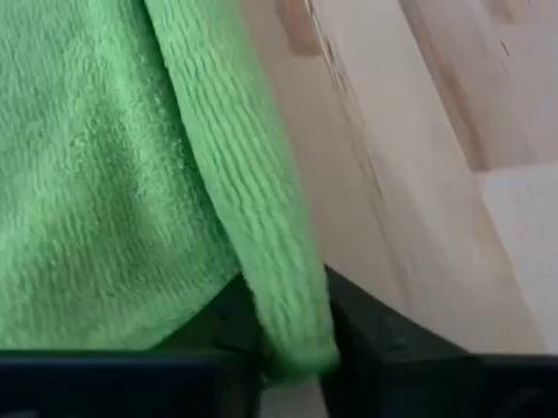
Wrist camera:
What's the depth of the point at 444,208 in this frame, in centimeters? Round it. -> 13
How far from the camera would you say the point at 496,102 is, in centimeters? Round it. -> 15
What's the camera's distance to the point at 313,38, in centimeters? Round it. -> 14
For this image, determine the depth of the point at 13,115. [centimeters] Round it. -> 10
I'm checking: the point at 262,231 further than 6 cm from the camera? True or false? -> True
How far are the point at 186,217 and the point at 262,231 from each other, in centimeters? Round it. -> 3
At what distance from the camera does the point at 186,217 appear, in centimeters? Round it. -> 10
